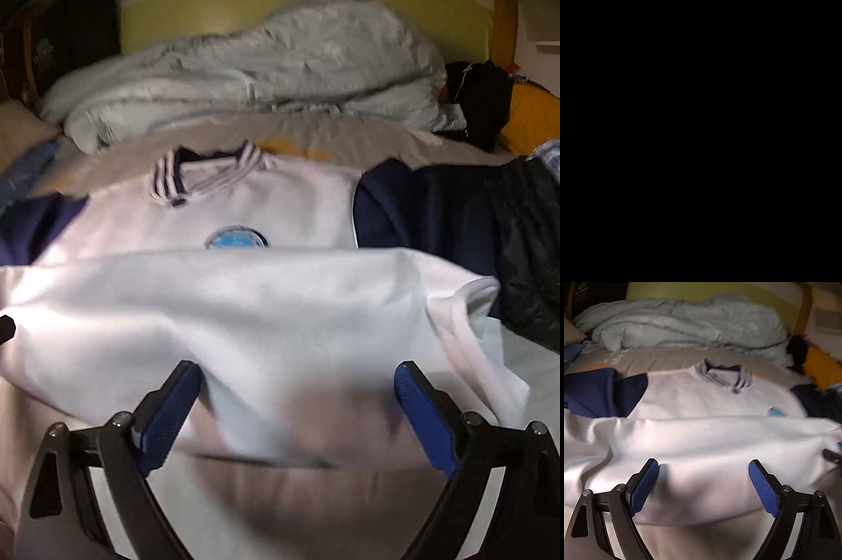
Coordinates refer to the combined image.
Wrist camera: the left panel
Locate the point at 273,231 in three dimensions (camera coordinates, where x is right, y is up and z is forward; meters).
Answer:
(-0.006, 0.044, 0.239)

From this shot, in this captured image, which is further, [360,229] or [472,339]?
[360,229]

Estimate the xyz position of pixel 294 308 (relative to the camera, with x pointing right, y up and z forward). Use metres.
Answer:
(0.008, -0.015, 0.141)

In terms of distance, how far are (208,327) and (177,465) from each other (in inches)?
3.26

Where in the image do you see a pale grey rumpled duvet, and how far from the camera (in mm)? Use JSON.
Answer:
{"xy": [248, 69], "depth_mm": 469}

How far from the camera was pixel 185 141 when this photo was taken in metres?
0.47

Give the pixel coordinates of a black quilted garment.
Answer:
(545,276)

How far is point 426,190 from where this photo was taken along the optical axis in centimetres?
25.0

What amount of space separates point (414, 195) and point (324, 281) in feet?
0.56

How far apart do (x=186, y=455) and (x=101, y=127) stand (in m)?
0.78

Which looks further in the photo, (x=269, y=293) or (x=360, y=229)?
(x=360, y=229)

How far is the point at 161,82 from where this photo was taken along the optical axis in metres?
0.45

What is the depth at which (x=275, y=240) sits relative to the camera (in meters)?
0.23

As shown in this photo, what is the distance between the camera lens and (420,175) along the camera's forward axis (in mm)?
266

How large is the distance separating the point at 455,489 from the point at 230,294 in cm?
13.3

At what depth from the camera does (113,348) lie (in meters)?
0.12

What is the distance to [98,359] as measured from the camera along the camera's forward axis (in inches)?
4.83

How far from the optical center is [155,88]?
1.490 feet

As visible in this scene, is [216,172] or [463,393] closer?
[463,393]
